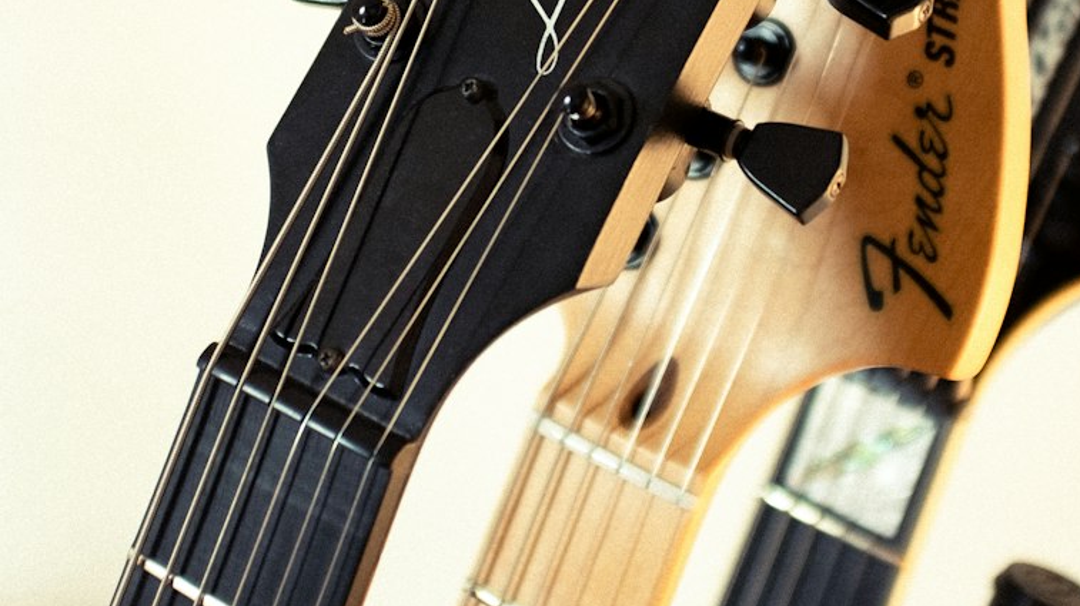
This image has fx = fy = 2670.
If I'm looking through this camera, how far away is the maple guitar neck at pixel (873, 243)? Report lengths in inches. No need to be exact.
21 in
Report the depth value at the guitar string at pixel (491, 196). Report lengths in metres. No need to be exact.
0.51 m
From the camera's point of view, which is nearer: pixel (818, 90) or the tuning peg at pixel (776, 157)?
the tuning peg at pixel (776, 157)
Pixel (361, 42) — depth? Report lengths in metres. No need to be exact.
0.54 m
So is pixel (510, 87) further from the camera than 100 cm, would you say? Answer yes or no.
no
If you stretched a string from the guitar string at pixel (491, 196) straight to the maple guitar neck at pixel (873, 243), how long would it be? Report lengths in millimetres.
82 mm
